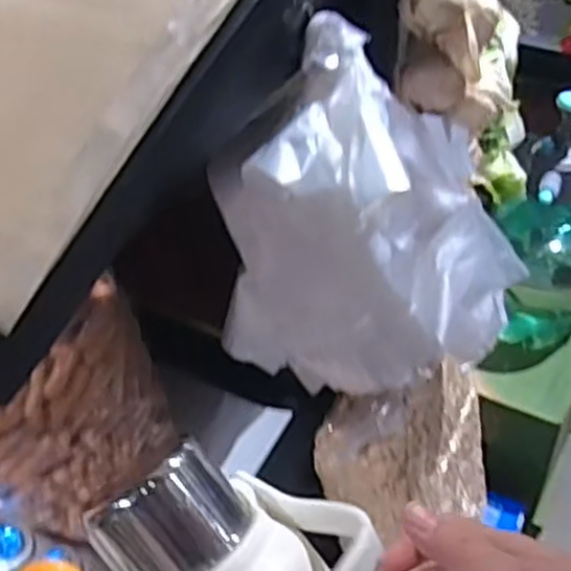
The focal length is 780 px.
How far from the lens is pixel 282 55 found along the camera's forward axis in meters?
0.551

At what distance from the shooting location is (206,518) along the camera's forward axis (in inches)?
15.09

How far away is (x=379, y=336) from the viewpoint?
2.105 feet

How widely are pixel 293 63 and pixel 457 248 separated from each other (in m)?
0.190

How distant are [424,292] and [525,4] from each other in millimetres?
1439

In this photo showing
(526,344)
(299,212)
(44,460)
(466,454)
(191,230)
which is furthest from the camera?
(526,344)

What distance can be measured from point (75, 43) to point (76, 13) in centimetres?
3.2

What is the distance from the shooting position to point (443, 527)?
34.4 centimetres

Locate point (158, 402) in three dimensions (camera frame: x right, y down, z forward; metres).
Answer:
(-0.121, 0.112, 0.745)

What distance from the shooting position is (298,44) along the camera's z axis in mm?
563

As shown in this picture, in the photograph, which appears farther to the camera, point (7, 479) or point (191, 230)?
point (191, 230)

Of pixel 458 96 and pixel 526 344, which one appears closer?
pixel 458 96

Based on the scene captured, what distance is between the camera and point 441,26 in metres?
0.594

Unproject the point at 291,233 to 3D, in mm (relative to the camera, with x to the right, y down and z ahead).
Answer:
(5, -38, 595)

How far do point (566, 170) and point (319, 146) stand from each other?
536 millimetres

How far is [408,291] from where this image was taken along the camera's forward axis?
64.3 cm

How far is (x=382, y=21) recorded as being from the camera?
61.6cm

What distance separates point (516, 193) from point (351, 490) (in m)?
0.546

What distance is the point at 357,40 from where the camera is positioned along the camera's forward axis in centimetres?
56.4

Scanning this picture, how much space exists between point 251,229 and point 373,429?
0.728 feet

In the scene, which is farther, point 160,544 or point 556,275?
point 556,275

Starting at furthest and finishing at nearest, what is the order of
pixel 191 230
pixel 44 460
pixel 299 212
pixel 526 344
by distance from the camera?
pixel 526 344 > pixel 191 230 > pixel 44 460 > pixel 299 212

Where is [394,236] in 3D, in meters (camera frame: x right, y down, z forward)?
(0.085, -0.037, 0.610)
